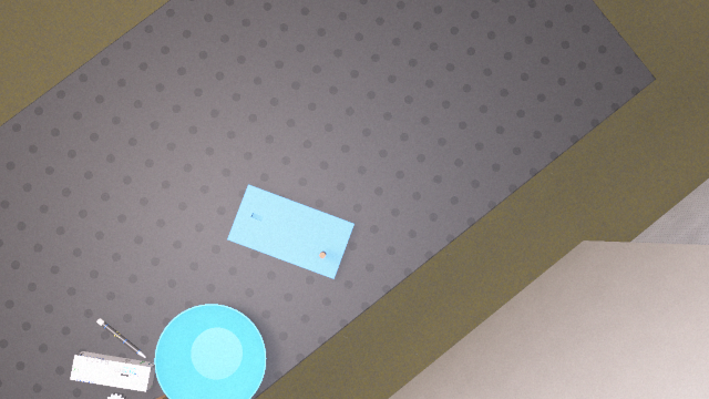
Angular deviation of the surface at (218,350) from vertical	90°
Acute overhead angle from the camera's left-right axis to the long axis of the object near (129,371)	9°
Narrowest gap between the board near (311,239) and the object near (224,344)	9.3cm
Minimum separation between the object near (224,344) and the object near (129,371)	2.2cm
